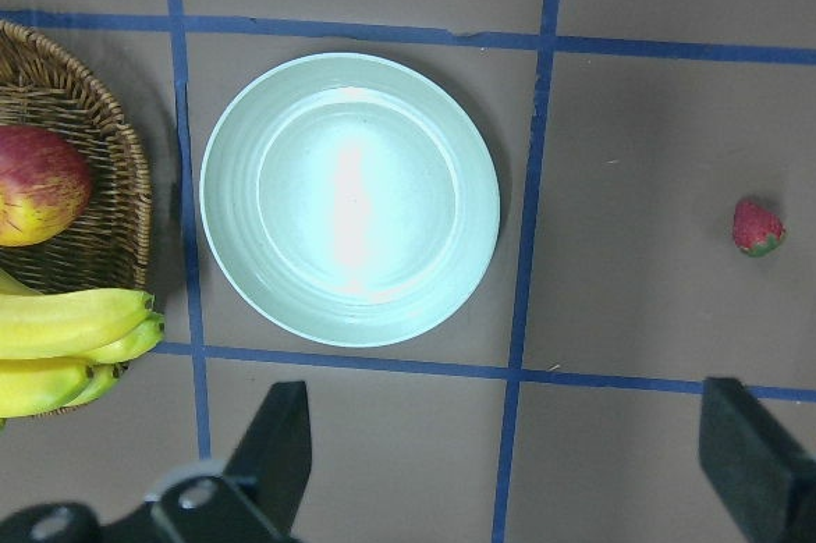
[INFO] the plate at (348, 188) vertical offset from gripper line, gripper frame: 0.011 m up.
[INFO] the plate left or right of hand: Left.
